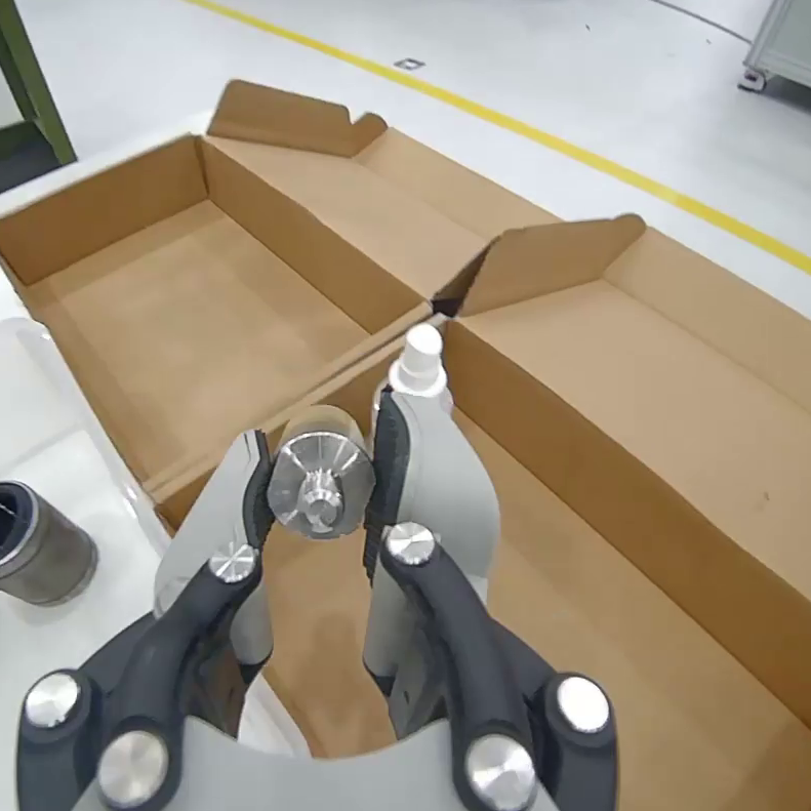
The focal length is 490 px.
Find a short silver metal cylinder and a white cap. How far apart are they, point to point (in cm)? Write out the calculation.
Short silver metal cylinder: at (30, 544), depth ≈ 24.8 cm
White cap: at (421, 357), depth ≈ 20.7 cm
Offset across the image ≈ 21.2 cm
Depth offset = 24.8 - 20.7 = 4.1 cm
Total distance = √(offset across the image² + depth offset²) = √(21.2² + 4.1²) = 21.6 cm
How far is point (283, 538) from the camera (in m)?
0.309
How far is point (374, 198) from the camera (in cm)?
46.2
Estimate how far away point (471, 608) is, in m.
0.079
